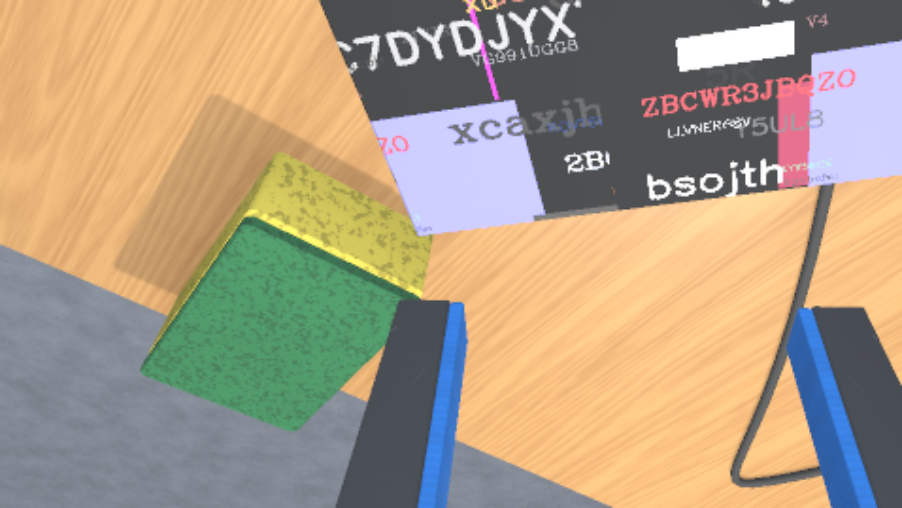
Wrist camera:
Determine how far the end effector tips are from the sponge near (x=289, y=297). Tell me briefly.

Something like 18 cm.

How far left or right should I steer the arm to line up with pixel (x=19, y=152)? Tell me briefly.

From here, 21 cm left.

How far apart are the fingertips and pixel (x=610, y=374)? Tell me briefly.

approx 25 cm

if the hand moves 7 cm straight ahead, does it still fall short of pixel (x=19, y=152)
(Y/N)

Y

